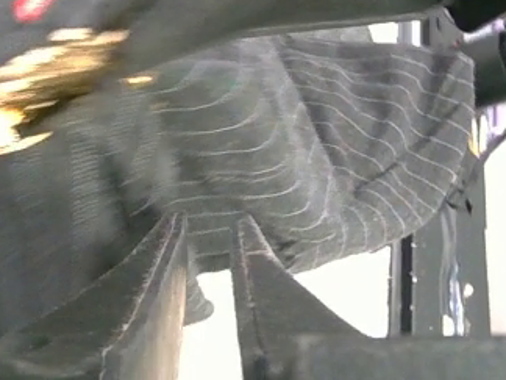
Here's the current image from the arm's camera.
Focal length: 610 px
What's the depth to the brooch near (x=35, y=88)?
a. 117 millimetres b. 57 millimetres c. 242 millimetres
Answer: a
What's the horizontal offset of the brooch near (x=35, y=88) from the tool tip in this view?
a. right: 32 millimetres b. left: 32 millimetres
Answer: b
